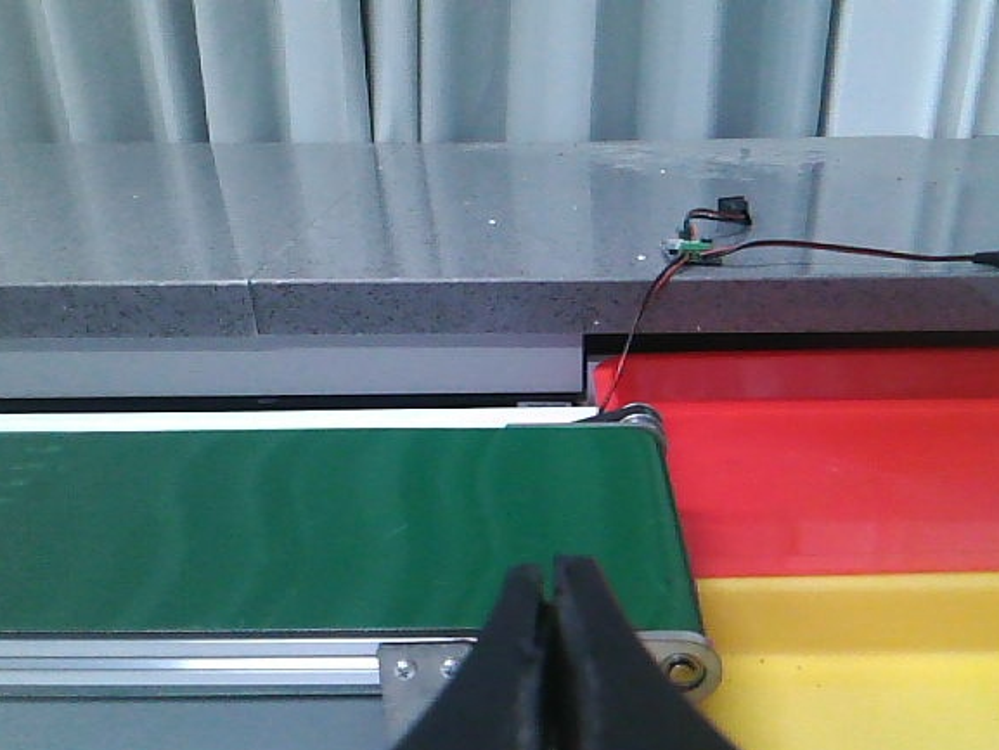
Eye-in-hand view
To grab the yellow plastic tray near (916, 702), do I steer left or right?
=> right
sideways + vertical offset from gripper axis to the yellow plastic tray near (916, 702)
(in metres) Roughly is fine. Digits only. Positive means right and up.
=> 0.14, -0.16
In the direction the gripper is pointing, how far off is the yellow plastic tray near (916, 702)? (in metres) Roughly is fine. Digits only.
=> 0.18
